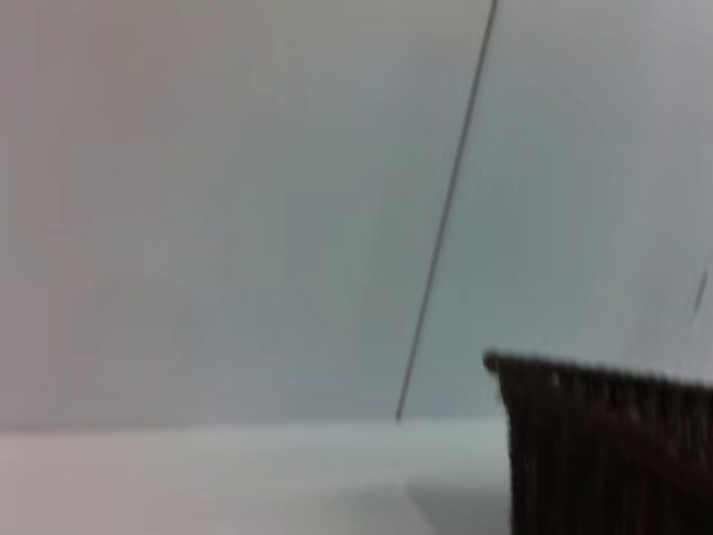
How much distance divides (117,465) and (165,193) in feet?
0.594

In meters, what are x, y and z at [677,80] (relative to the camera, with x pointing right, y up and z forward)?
(0.296, 0.171, 0.618)

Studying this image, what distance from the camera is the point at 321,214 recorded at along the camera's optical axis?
19.21 inches

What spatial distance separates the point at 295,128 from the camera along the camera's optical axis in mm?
455

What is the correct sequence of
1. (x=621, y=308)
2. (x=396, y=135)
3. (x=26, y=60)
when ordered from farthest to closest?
(x=621, y=308) > (x=396, y=135) > (x=26, y=60)

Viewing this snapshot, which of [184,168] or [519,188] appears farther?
[519,188]

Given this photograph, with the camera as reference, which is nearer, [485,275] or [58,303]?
[58,303]

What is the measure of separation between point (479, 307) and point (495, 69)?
0.194 m

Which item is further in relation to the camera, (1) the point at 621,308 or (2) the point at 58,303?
(1) the point at 621,308

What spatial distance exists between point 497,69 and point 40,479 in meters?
0.420

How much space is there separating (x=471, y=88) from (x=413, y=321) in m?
0.189

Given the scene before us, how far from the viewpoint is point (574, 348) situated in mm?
650

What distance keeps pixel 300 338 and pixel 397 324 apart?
3.37 inches

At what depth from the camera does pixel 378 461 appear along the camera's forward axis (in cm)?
53.6

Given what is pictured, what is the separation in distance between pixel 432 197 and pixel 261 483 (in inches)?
9.64

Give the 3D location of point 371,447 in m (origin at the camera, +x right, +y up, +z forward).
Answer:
(0.018, -0.144, 0.554)

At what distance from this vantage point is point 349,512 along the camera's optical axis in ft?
1.496

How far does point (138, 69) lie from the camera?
0.398 meters

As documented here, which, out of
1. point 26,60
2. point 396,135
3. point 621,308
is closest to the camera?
point 26,60

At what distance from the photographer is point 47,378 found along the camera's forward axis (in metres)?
0.436

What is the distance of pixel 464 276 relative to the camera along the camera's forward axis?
0.562 m

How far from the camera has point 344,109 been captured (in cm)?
46.5

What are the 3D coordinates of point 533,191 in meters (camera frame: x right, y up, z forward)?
(0.154, 0.066, 0.569)
